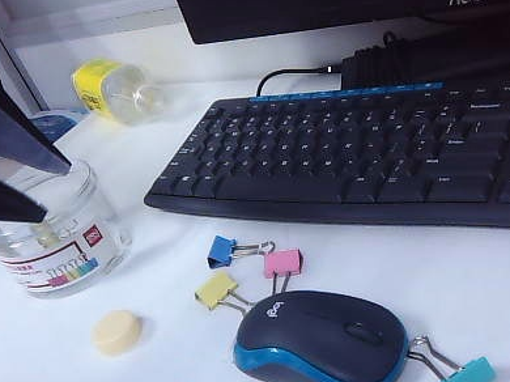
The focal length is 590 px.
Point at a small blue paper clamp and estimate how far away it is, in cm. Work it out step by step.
Position in the image: (224, 251)
Edges: (208, 252), (268, 252)
Span in pixels = 268 - 208 = 60 px
Real span: about 4.5 cm
Depth = focal length * real span / span in pixels = 590 * 4.5 / 60 = 44.2 cm
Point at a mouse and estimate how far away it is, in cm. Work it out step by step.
Position in the image: (328, 344)
Edges: (241, 325), (405, 361)
Span in pixels = sqrt((405 - 241)^2 + (361 - 325)^2) = 168 px
Real span: about 8.9 cm
Depth = focal length * real span / span in pixels = 590 * 8.9 / 168 = 31.3 cm
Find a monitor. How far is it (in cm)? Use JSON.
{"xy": [226, 3], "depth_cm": 53.2}
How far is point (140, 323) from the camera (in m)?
0.416
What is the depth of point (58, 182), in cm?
50.3
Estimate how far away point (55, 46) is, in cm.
84.3
